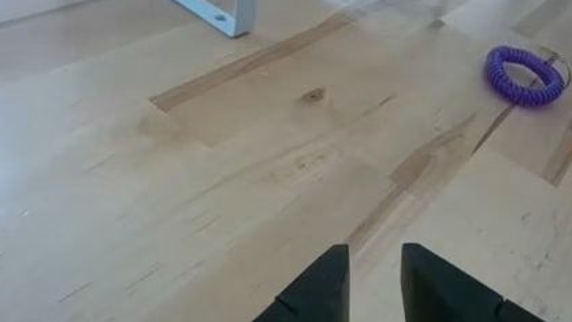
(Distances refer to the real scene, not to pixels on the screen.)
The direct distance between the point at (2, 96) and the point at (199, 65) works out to 8.8 centimetres.
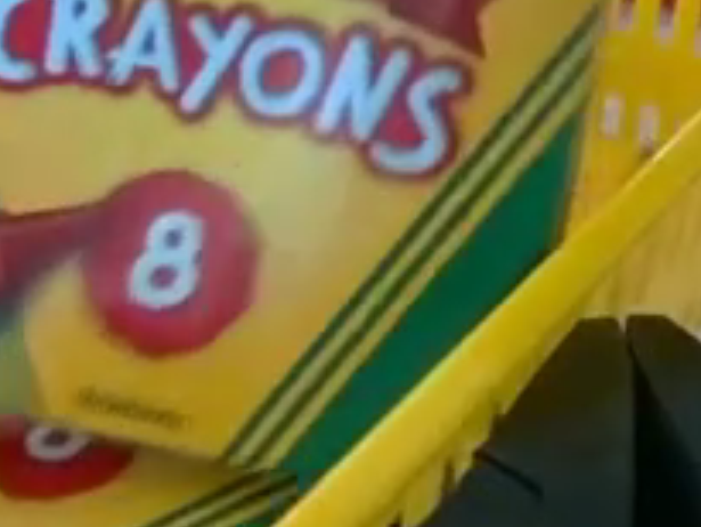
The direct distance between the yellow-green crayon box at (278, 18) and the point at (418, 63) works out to 1.8 centimetres.
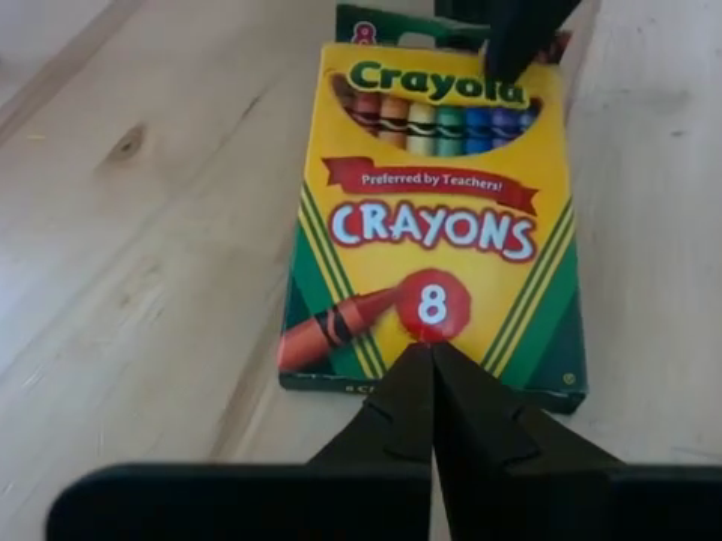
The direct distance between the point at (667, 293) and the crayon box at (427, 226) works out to 7.1 centimetres.
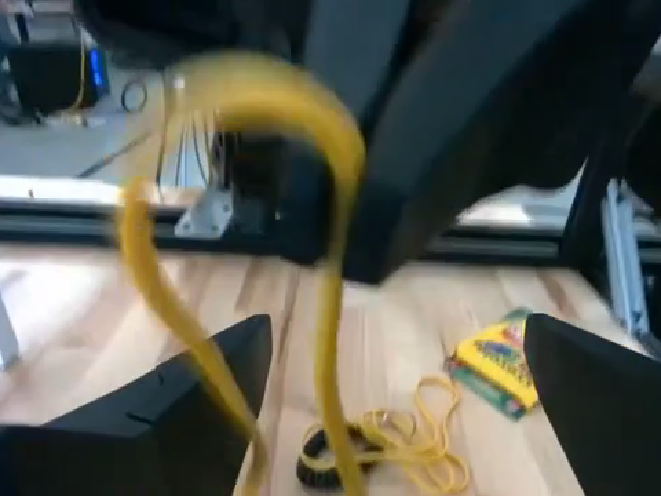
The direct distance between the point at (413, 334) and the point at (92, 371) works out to 25.0 centimetres.
